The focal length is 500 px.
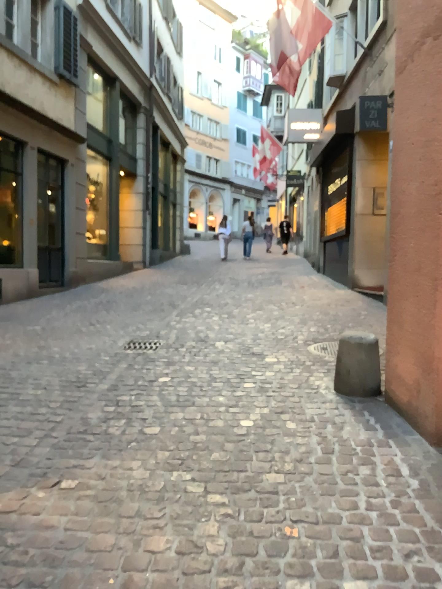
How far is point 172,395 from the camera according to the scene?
3479mm

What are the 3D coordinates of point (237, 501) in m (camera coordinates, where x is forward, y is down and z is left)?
(2.16, 0.93, -0.07)

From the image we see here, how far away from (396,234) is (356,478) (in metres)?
1.51

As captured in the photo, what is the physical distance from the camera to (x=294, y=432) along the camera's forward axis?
2854mm

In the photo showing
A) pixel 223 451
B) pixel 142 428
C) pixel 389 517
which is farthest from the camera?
pixel 142 428

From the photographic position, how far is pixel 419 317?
291 centimetres

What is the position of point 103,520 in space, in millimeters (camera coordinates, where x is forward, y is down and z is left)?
(2031, 952, 478)

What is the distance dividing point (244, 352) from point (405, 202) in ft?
7.15

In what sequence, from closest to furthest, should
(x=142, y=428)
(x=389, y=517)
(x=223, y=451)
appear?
(x=389, y=517), (x=223, y=451), (x=142, y=428)

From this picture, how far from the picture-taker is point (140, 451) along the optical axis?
2643 mm

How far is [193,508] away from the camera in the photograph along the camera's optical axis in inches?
83.0

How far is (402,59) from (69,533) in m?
3.15

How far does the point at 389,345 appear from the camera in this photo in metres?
3.19

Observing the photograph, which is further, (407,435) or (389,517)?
(407,435)

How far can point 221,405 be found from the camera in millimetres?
3295

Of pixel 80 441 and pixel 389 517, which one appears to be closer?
pixel 389 517

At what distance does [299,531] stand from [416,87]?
2.50 metres

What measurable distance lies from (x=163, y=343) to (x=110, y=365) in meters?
0.89

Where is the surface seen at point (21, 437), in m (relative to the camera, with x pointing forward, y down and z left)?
(2.81, 0.85, 1.13)

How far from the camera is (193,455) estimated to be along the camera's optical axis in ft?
8.48

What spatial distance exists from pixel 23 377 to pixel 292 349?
94.7 inches

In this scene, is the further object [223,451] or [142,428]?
[142,428]

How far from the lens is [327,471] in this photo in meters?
2.42
